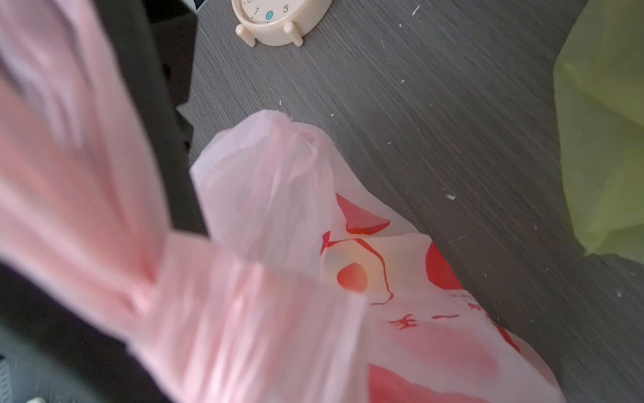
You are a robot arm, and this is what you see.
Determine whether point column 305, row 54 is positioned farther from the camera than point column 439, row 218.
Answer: Yes
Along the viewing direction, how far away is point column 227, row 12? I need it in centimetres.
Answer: That's 45.9 cm.
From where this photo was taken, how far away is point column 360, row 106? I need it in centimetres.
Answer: 36.5 cm, roughly.
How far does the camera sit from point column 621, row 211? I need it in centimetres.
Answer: It's 23.2 cm away.
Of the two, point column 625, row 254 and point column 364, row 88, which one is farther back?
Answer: Point column 364, row 88 sits farther back.
